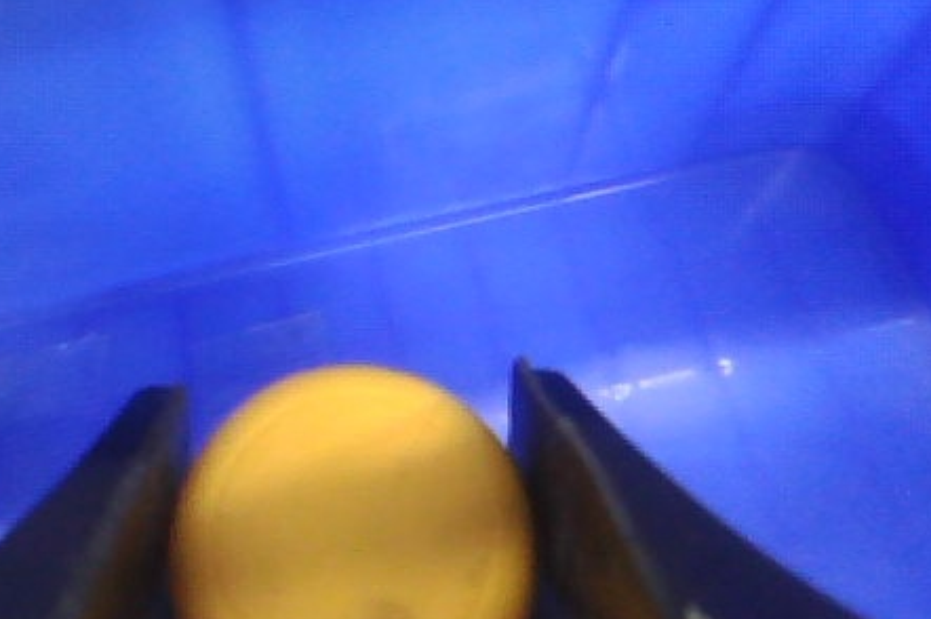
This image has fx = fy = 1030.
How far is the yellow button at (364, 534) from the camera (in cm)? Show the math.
Actual span: about 3.4 cm
Opposite edges: (175, 534), (529, 534)
Span in pixels = 529 - 175 = 354 px
Distance = focal length * actual span / span in pixels = 1030 * 3.4 / 354 = 9.9 cm
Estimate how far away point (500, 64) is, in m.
0.178
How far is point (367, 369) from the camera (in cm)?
10.9
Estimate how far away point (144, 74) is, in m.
0.160
